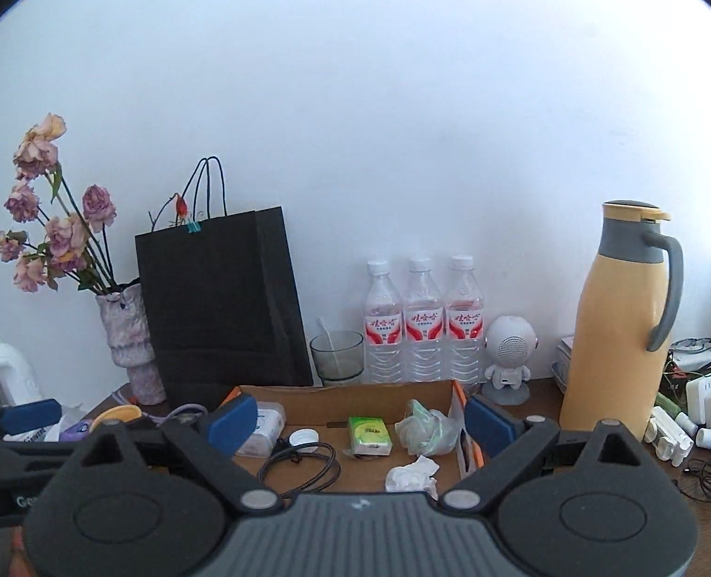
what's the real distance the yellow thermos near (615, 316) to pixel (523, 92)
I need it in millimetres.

Around 373 mm, point to point.

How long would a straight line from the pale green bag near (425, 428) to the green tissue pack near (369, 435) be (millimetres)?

Close to 80 mm.

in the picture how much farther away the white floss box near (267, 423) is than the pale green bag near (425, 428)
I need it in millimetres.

The white floss box near (267, 423) sits 60 mm further back.

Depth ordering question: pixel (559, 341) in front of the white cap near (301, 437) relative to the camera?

nope

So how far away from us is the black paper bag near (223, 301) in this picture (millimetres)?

Looks like 486 mm.

